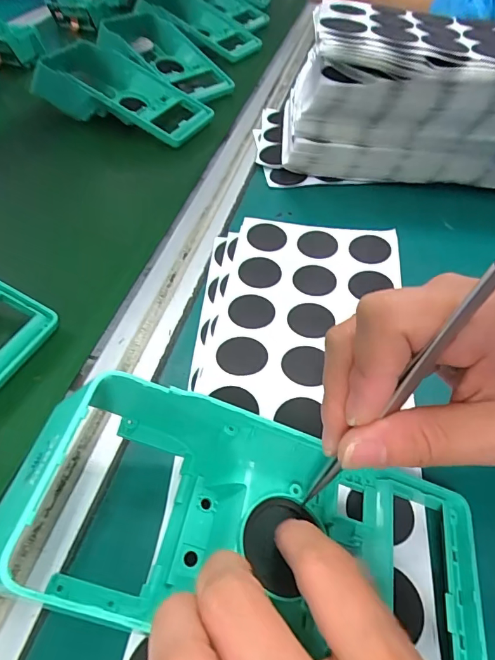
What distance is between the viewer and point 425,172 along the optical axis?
37.3cm

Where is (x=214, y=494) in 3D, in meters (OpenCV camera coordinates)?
(-0.015, 0.073, 0.192)

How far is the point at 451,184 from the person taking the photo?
0.38m

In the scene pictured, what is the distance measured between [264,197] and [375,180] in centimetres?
10.1

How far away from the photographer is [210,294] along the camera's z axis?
0.958 feet

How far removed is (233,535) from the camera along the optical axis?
0.557ft

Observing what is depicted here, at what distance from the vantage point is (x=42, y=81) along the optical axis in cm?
44.6

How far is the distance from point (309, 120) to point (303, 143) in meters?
0.02

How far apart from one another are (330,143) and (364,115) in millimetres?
34

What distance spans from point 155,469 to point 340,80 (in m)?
0.29

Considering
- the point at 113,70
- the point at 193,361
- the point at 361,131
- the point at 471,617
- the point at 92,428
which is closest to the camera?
the point at 471,617

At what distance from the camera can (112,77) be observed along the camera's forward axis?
0.49 m

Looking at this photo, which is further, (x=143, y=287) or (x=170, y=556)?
(x=143, y=287)

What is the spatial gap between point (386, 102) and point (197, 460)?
0.29m

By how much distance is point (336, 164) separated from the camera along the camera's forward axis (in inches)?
14.73

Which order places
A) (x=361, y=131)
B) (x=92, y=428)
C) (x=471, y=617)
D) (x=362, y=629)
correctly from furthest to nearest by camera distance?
(x=361, y=131) > (x=92, y=428) > (x=471, y=617) > (x=362, y=629)

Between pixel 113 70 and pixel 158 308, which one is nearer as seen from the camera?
pixel 158 308

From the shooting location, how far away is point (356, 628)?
4.48 inches

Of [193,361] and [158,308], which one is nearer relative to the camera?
[193,361]

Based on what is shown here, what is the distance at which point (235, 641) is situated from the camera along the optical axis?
0.358 feet

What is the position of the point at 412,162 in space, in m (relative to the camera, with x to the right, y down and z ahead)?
(0.140, -0.141, 0.367)

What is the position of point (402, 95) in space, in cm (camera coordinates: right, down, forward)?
(11.3, -17.2, 31.9)

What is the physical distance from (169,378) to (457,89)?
0.29 m
